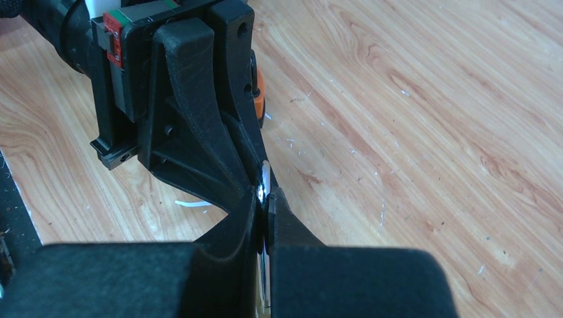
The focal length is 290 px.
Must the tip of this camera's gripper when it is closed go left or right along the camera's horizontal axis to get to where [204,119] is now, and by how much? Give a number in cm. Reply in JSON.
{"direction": "left", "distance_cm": 2.8}

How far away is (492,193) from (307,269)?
1.009 ft

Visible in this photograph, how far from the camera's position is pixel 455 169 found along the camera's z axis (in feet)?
0.895

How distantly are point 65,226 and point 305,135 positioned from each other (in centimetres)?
21.4

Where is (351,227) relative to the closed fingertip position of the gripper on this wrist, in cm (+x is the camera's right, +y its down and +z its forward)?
(6.8, 4.0, 9.2)

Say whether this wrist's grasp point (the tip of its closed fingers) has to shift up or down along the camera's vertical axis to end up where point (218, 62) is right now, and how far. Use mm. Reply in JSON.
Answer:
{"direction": "up", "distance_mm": 62}

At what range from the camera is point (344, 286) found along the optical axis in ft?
0.100

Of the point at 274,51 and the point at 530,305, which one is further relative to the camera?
the point at 274,51

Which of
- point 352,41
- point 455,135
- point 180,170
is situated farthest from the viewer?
point 352,41

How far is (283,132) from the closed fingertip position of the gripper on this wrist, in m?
0.132

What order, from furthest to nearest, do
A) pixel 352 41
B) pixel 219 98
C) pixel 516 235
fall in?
pixel 352 41
pixel 516 235
pixel 219 98

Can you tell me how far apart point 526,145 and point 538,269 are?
0.409ft

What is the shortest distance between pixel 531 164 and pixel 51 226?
43.8 cm

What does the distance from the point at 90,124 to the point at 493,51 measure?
456 millimetres

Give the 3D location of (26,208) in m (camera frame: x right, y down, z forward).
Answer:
(-0.202, 0.041, 0.226)

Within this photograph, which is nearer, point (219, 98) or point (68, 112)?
point (219, 98)

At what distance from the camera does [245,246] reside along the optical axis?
75 millimetres

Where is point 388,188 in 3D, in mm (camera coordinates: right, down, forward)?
(100, 28, 259)

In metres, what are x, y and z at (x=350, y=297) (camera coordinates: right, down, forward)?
(0.007, 0.015, 0.030)

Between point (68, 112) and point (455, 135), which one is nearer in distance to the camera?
point (68, 112)

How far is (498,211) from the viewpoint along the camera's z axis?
10.18 inches

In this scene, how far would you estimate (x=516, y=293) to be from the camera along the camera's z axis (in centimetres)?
23.0

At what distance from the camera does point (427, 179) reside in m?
0.266

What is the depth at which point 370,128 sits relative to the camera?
0.933ft

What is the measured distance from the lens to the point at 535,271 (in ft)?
0.782

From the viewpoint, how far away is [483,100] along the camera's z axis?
12.30 inches

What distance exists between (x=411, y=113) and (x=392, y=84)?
0.040m
